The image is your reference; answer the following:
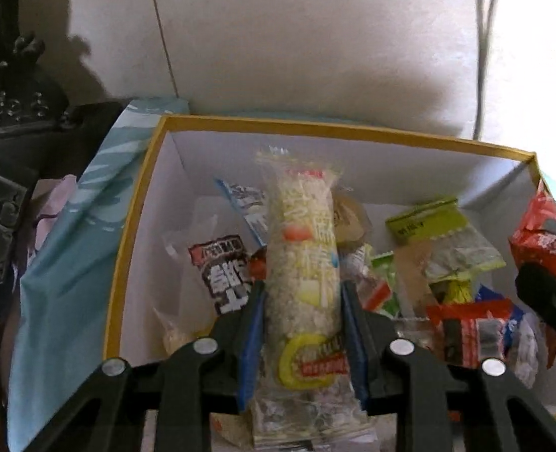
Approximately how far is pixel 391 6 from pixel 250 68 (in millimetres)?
140

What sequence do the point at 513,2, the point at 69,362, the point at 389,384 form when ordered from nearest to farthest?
the point at 389,384, the point at 513,2, the point at 69,362

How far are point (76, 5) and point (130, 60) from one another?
8.5 centimetres

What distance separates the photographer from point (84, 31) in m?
0.209

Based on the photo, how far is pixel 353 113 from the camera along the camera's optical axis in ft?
1.015

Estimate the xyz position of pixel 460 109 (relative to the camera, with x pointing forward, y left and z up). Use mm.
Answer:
(285, -202, 128)

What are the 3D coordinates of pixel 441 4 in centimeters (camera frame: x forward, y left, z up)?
(17.9, -13.0, 18.1)

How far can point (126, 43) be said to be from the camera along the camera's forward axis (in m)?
0.229

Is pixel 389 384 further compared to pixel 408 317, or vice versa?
pixel 408 317

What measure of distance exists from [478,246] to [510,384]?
8.61 inches

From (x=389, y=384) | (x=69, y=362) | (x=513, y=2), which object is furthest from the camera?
(x=69, y=362)

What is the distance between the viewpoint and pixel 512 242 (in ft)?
0.348

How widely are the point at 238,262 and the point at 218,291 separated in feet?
0.074

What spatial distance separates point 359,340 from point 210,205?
0.246 meters

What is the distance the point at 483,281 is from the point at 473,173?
0.119 m

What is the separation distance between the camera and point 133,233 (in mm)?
182

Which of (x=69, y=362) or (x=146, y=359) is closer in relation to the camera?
(x=146, y=359)

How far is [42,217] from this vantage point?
0.292 meters

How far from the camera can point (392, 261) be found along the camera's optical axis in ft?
0.737

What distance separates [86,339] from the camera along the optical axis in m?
0.253

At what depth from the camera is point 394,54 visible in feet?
0.775

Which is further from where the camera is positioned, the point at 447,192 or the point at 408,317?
the point at 447,192

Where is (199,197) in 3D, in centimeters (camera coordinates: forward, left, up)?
(31.0, 8.0, 2.9)
